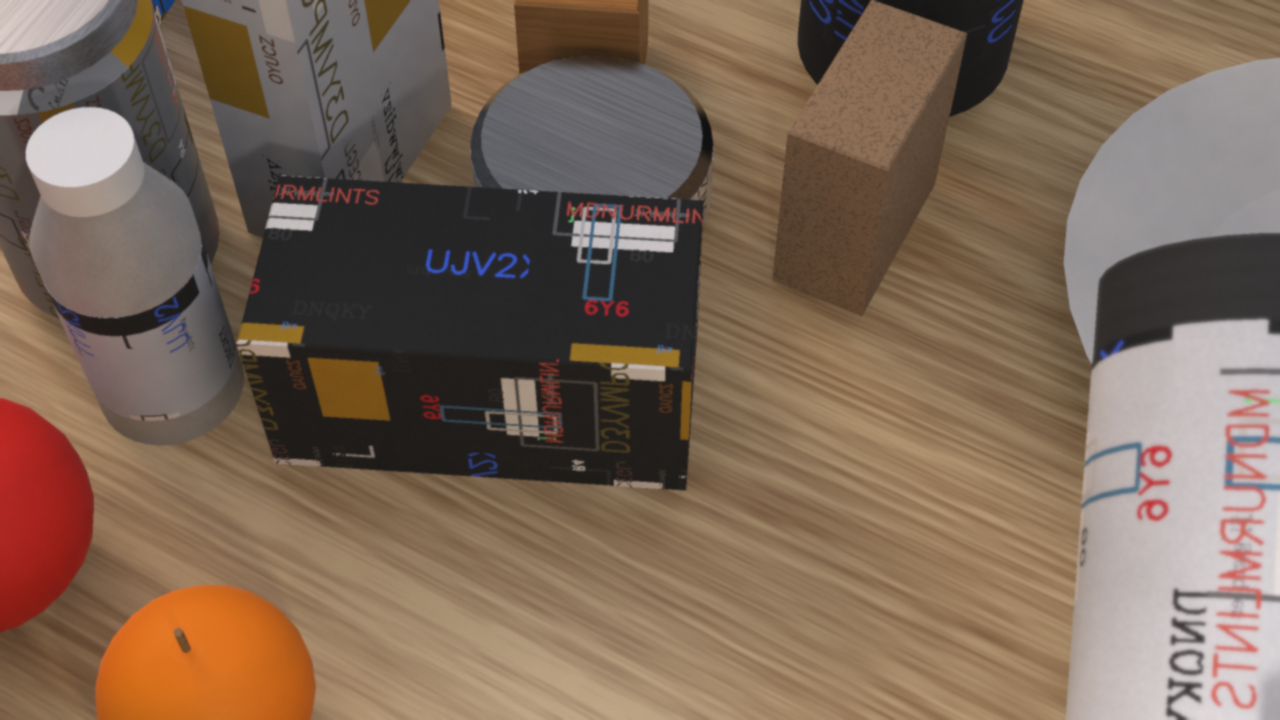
The bottle located at (130, 281) to the spot at (42, 341), how far?
A. 0.235 meters B. 1.089 meters C. 0.506 meters D. 0.109 meters
D. 0.109 meters
Is the box located at (476, 331) less than 0.24 meters from the camera?
A. No B. Yes
A. No
Looking at this photo, what's the depth of the bottle located at (130, 281)?
A. 0.512 meters B. 0.329 meters
A. 0.512 meters
Which has the larger depth value, the spot at (42, 341) or the spot at (42, 508)?
A. the spot at (42, 341) B. the spot at (42, 508)
A. the spot at (42, 341)
How far off is the spot at (258, 646) from whoever took this picture?
A. 0.979 meters B. 0.483 meters
B. 0.483 meters
Which is closer to the camera if you compare the spot at (642, 262) and the spot at (1187, 323)?
A. the spot at (1187, 323) B. the spot at (642, 262)
A. the spot at (1187, 323)
Checking: how far is the spot at (536, 676) from my camera right now?
A. 0.279 meters B. 0.533 meters
B. 0.533 meters
